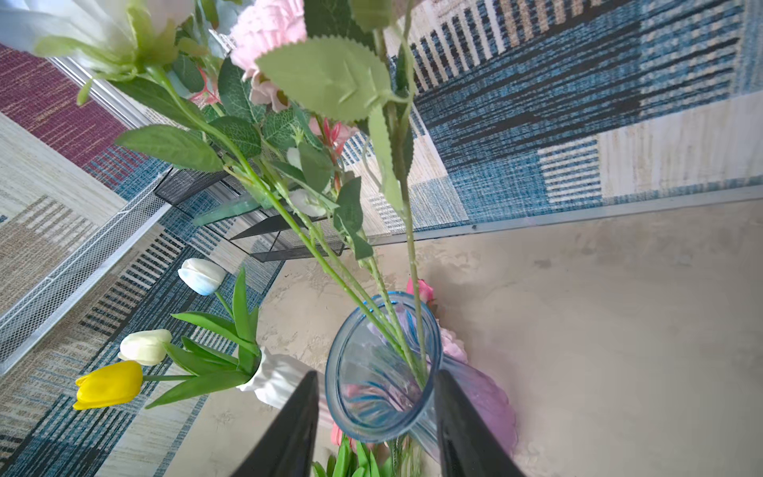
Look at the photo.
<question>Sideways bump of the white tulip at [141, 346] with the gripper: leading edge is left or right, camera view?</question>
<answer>Left.</answer>
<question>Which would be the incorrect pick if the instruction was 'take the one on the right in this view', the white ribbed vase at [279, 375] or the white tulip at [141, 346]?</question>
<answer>The white tulip.</answer>
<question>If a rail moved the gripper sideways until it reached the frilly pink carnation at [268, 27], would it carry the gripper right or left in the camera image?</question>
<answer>Left.</answer>
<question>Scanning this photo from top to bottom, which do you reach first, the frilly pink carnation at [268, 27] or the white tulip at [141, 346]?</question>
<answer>The frilly pink carnation.</answer>
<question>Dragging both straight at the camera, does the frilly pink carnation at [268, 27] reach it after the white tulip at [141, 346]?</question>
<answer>No.</answer>
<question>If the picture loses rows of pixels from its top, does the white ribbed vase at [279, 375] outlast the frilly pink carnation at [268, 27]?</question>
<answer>Yes.</answer>
